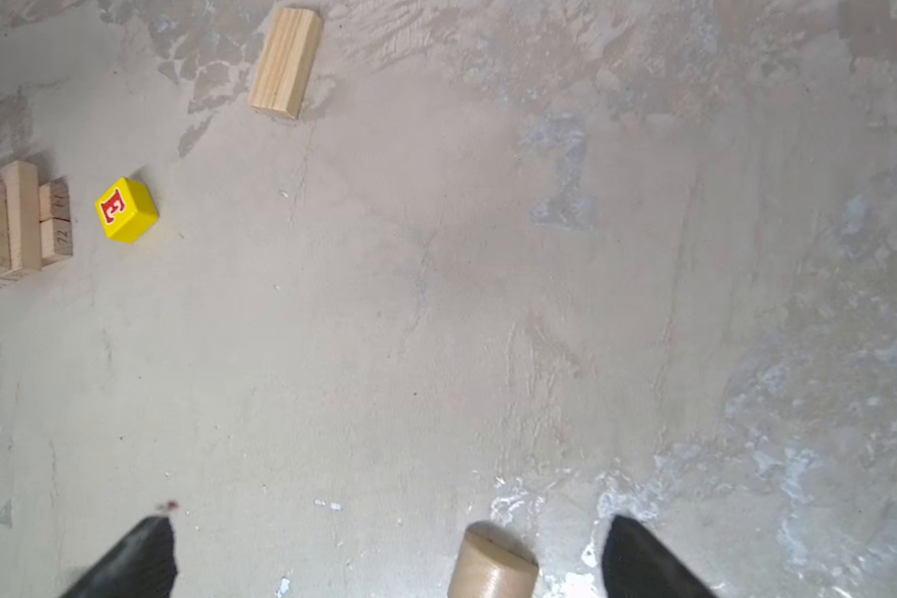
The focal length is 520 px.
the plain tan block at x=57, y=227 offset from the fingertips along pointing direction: 27.9 centimetres
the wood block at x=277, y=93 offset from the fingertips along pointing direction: 25.8 centimetres
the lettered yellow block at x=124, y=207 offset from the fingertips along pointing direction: 25.3 centimetres
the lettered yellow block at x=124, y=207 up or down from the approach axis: down
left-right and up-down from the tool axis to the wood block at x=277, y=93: 6.3 centimetres left and 3.1 centimetres up
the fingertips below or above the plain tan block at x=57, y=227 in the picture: below
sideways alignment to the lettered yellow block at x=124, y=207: 16.7 centimetres left
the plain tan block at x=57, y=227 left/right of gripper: left
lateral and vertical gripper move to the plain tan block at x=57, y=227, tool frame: 23.1 centimetres left and 5.9 centimetres down
